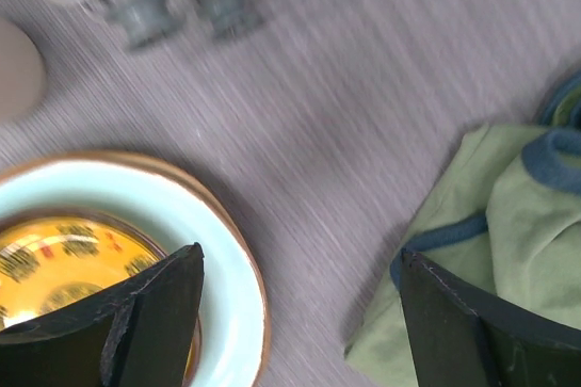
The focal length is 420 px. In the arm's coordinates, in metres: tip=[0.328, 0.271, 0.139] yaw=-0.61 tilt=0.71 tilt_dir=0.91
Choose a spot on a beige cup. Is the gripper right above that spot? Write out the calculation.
Beige cup: at (3, 64)
Spot straight below the gripper: (294, 205)
Gap right in the picture ≈ -0.146 m
Gap up in the picture ≈ 0.078 m
Picture right, in the arm's axes = (cos(yaw), sin(yaw)) = (cos(-0.61), sin(-0.61)) = (0.820, -0.573)
Picture up, in the arm's axes = (-sin(yaw), cos(yaw)) = (0.573, 0.820)
Move = gap right · picture right + gap up · picture up = -0.146 · (0.820, -0.573) + 0.078 · (0.573, 0.820) = (-0.075, 0.148) m
Goal = tip + move = (0.328, 0.271) + (-0.075, 0.148) = (0.253, 0.419) m
Length of the move = √((-0.075)² + 0.148²) = 0.166 m
Lined up (within 0.02 m)? 0.166 ≥ 0.02, so no
